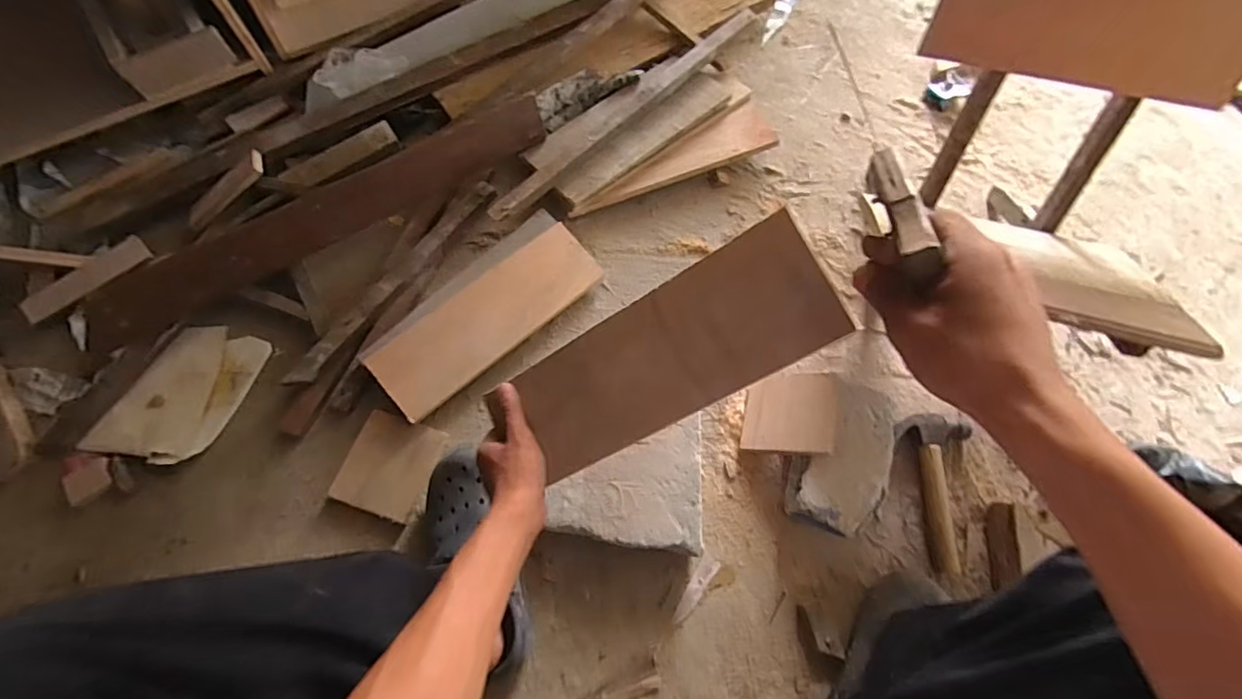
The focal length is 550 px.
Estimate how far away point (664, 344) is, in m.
0.475
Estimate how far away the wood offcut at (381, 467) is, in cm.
74.3
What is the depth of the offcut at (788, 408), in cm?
75.9
